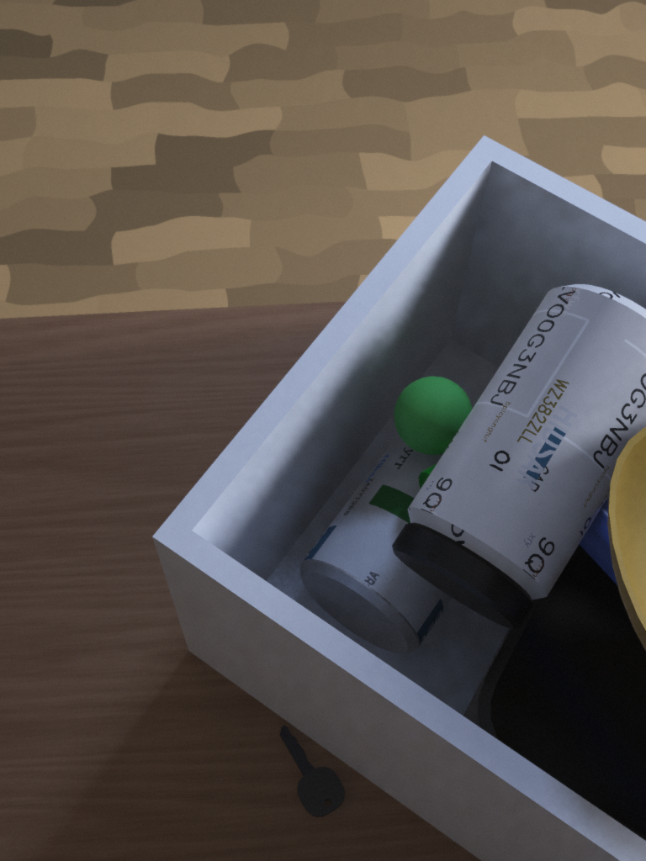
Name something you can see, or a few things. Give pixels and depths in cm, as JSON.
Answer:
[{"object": "ball", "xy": [431, 414], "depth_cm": 55.2}, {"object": "key", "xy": [314, 780], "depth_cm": 57.8}]

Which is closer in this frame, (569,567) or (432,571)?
(432,571)

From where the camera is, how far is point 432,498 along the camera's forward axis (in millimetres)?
493

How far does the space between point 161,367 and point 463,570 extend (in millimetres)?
283

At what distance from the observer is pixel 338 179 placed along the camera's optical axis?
5.206 ft

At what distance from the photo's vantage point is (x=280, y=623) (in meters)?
0.44

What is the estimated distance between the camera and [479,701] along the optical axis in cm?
52.4

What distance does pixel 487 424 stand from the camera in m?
0.50

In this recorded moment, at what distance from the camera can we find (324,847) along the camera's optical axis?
566mm

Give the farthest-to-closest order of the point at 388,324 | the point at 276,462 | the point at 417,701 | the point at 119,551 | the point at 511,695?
the point at 119,551, the point at 511,695, the point at 388,324, the point at 276,462, the point at 417,701

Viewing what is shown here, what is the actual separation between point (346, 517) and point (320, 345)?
11.4 centimetres

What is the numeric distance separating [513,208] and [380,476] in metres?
0.15

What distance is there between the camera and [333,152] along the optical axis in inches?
63.33

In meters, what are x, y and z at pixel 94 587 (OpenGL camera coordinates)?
(-0.127, -0.087, -0.625)

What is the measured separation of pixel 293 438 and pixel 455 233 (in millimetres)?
140

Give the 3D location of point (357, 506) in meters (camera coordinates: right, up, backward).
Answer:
(0.018, -0.039, -0.579)

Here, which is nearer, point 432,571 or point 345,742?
point 432,571

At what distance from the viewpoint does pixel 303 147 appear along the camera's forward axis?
1.61m
